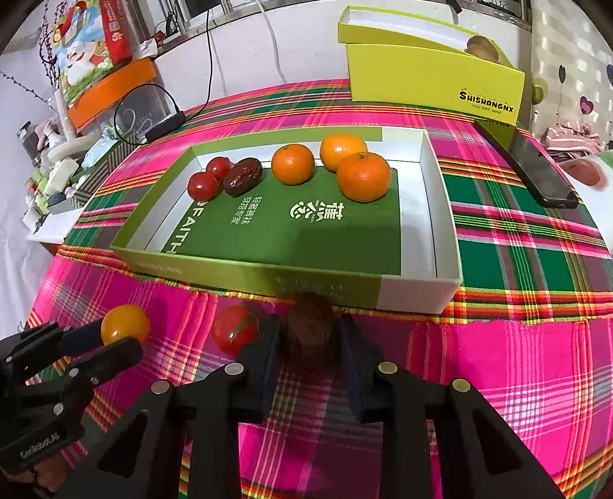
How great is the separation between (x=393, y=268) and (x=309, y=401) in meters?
0.089

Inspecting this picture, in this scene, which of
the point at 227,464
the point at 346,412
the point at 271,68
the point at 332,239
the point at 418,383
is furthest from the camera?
the point at 271,68

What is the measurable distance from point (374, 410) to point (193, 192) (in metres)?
0.221

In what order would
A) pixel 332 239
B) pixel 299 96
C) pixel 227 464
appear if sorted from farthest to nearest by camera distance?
pixel 299 96
pixel 332 239
pixel 227 464

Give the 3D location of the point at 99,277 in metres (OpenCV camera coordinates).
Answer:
(-0.224, 0.028, 0.196)

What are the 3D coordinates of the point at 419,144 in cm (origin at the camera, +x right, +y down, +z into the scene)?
(9.8, -9.2, 18.7)

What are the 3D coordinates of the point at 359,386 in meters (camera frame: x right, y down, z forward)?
(0.018, 0.046, 0.072)

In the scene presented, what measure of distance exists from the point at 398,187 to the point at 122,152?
58.8 cm

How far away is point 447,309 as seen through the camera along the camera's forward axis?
12.0 centimetres

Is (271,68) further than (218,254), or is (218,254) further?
(271,68)

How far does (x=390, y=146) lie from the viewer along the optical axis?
197 mm

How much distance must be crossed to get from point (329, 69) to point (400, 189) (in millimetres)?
460

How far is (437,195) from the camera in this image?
144 millimetres

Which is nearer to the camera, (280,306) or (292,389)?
(292,389)

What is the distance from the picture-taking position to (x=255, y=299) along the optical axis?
0.148 metres

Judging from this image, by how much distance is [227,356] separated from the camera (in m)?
0.129

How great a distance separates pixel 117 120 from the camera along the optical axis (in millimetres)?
449

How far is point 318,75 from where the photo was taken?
47.7 cm

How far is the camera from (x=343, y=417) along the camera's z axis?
9.9 cm

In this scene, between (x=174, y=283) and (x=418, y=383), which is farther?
(x=174, y=283)

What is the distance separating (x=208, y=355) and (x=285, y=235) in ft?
0.316

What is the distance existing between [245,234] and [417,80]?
0.316 metres

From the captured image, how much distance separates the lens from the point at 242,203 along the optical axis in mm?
207
